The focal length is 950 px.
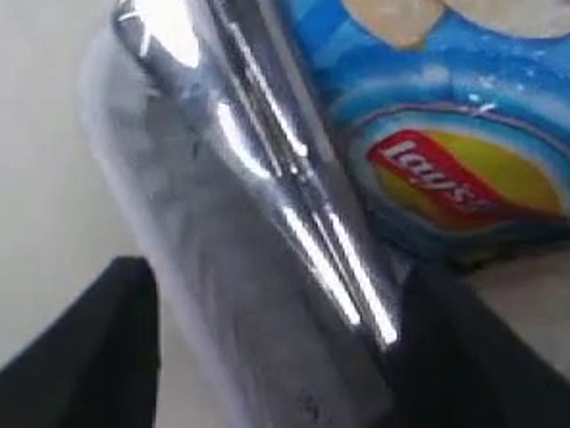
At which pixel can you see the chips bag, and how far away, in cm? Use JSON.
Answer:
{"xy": [526, 110], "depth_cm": 17.5}

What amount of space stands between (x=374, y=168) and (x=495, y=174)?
0.03 meters

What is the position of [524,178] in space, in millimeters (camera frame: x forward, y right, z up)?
(188, 47, 7)

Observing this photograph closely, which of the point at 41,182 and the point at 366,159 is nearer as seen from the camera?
the point at 366,159

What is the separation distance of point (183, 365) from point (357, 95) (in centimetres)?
11.4

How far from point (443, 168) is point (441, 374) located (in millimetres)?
98

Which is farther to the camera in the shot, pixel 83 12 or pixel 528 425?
pixel 83 12

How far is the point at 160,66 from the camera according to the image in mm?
184

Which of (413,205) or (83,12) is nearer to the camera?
(413,205)

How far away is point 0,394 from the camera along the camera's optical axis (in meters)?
0.08

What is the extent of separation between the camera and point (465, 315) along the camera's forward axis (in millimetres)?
104

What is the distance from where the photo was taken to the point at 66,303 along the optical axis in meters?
0.26

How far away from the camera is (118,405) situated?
9.6 cm

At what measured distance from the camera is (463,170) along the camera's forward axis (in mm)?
192

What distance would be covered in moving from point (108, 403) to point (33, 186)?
7.00 inches

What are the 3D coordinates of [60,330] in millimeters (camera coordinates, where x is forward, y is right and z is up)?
(96, -22, -11)

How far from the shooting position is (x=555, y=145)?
7.03 inches

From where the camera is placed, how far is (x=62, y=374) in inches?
3.44
